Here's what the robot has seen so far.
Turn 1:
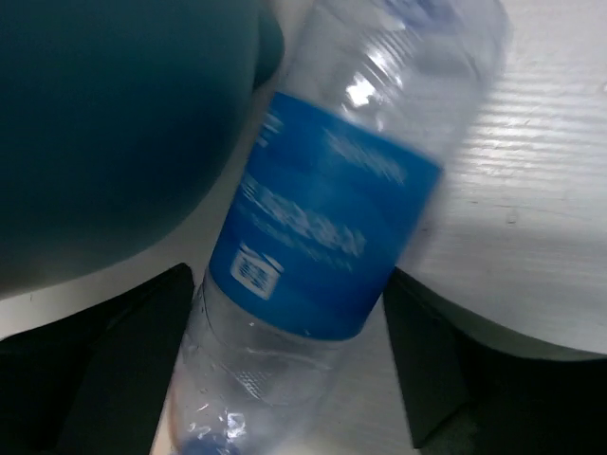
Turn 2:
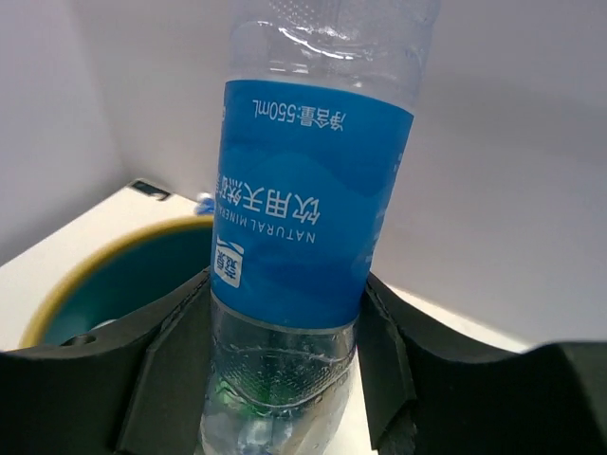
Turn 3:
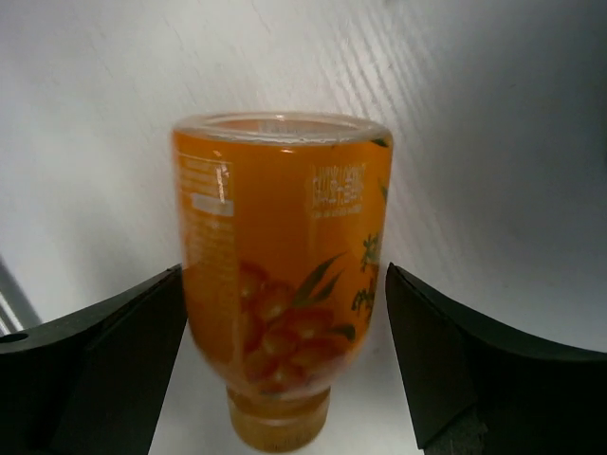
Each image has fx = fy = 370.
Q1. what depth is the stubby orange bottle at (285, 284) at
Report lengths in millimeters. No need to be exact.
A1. 91 mm

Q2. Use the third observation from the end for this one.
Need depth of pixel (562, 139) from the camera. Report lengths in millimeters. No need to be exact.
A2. 129 mm

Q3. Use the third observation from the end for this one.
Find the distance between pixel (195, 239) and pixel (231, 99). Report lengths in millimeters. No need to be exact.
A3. 83 mm

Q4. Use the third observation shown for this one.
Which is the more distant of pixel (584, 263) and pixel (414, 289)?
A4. pixel (584, 263)

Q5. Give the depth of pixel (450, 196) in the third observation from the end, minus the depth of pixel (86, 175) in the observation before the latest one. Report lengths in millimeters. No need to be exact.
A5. -668 mm

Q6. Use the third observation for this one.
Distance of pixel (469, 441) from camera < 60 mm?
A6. no

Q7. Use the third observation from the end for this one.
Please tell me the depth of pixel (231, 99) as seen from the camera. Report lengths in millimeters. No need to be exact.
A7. 140 mm

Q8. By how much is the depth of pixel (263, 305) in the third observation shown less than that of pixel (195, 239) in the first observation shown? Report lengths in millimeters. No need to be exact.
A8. 103 mm

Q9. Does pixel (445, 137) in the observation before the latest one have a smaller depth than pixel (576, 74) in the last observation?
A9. no

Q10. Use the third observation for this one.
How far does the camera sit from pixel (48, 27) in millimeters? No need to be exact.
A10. 148 mm

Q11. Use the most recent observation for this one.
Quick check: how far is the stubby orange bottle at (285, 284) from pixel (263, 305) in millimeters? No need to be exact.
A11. 8 mm

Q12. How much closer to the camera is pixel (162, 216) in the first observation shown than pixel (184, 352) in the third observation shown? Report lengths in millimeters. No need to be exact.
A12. 22 mm

